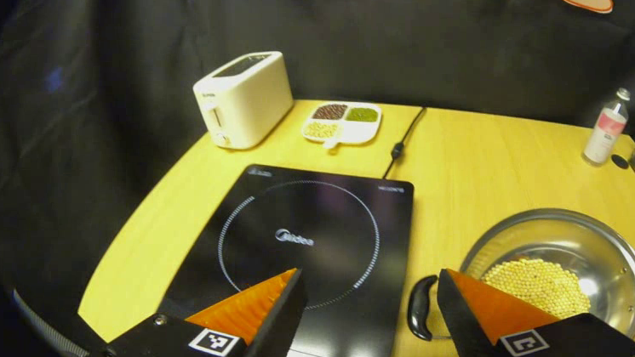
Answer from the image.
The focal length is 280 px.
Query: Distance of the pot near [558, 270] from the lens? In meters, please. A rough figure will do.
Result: 0.21 m
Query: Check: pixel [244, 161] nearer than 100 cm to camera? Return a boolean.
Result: True
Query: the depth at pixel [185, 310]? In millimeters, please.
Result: 240 mm
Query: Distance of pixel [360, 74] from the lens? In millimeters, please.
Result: 558 mm
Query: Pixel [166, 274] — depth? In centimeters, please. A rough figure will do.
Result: 33 cm
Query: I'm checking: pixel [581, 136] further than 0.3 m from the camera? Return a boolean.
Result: True
